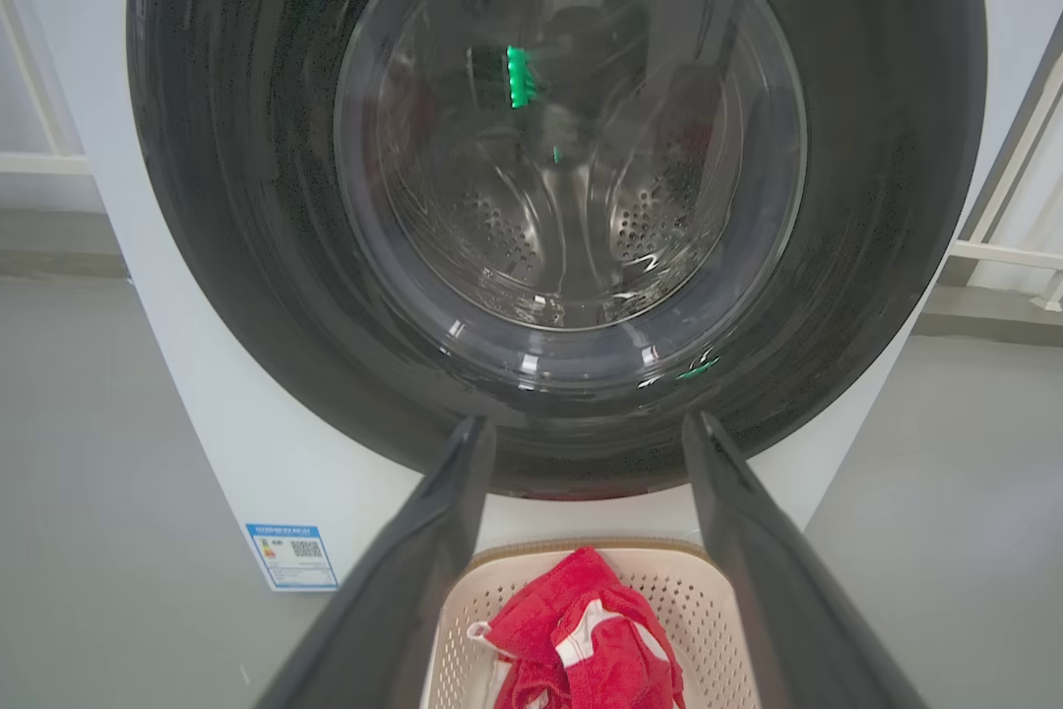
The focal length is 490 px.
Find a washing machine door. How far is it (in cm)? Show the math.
Pixel: (860, 218)
Opposite edges: (180, 250), (945, 250)
Size in the image = 945 − 180 = 765 px
True size ≈ 47.3 cm
Depth = focal length × true size ÷ size in the image = 490 × 47.3 ÷ 765 = 30.3 cm
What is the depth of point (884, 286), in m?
0.324
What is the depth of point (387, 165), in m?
0.318
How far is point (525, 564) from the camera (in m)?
0.469
